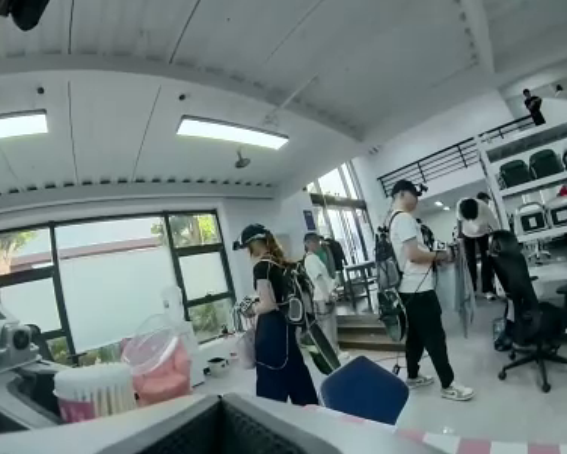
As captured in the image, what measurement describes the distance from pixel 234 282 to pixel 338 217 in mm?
3626

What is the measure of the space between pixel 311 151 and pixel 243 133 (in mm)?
1708

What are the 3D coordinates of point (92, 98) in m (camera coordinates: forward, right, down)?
(1.395, -1.435, -1.164)

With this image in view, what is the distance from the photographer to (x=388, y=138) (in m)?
3.287

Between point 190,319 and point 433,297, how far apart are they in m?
3.038

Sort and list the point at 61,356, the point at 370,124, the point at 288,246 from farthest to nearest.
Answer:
the point at 288,246 → the point at 370,124 → the point at 61,356

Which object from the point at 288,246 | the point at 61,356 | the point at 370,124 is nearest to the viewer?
the point at 61,356

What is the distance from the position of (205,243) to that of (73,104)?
2700 mm

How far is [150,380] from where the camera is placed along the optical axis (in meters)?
1.470

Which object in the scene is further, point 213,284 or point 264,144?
point 213,284

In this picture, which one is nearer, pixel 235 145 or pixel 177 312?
pixel 177 312

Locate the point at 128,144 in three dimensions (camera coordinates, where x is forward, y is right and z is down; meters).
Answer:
(2.092, -1.578, -0.985)

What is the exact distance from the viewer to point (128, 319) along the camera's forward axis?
7.913ft

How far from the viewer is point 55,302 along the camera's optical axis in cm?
183.2

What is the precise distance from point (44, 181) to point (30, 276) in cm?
126.2

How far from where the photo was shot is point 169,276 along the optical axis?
9.936ft

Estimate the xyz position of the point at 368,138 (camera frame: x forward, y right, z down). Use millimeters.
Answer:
(3412, 1260, -1312)

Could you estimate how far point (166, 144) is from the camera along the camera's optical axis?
237.3 cm

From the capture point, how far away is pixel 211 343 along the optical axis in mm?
2859

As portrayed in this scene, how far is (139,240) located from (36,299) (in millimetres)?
1679

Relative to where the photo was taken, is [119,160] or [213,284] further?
[213,284]

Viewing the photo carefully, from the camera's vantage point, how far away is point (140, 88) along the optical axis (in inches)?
61.87

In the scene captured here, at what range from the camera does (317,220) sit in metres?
5.579
